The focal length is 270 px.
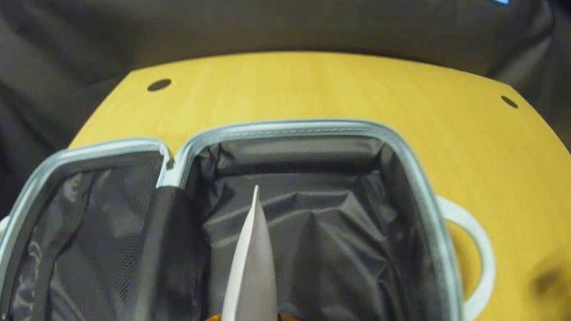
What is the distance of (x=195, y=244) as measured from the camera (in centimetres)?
20.8

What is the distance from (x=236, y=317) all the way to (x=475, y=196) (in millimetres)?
351

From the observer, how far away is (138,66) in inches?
22.07

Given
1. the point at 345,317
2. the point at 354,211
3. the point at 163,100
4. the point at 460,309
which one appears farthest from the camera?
the point at 163,100

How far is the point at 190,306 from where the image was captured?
6.69 inches

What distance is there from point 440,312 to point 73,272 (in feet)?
1.07

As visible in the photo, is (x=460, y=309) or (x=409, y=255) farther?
(x=409, y=255)

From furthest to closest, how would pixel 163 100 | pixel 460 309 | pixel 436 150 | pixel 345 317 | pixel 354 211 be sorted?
pixel 163 100, pixel 436 150, pixel 354 211, pixel 345 317, pixel 460 309

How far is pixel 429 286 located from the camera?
158 millimetres

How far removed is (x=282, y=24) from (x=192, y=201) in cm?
49.2

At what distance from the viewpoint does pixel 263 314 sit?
8.5cm

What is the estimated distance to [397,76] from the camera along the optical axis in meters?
0.51

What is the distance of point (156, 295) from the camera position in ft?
0.48

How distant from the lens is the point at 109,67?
53.7cm

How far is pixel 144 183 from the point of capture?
0.25 metres

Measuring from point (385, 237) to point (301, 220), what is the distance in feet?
0.28

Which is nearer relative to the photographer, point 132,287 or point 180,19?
point 132,287

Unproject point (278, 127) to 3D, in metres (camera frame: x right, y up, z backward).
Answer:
(-0.006, 0.038, -0.261)

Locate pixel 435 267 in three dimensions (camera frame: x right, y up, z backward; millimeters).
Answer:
(116, -83, -160)

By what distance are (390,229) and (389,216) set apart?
0.053 feet

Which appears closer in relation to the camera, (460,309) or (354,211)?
(460,309)

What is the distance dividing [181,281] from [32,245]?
0.22 m

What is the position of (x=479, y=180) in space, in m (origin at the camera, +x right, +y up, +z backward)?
(0.287, -0.014, -0.311)
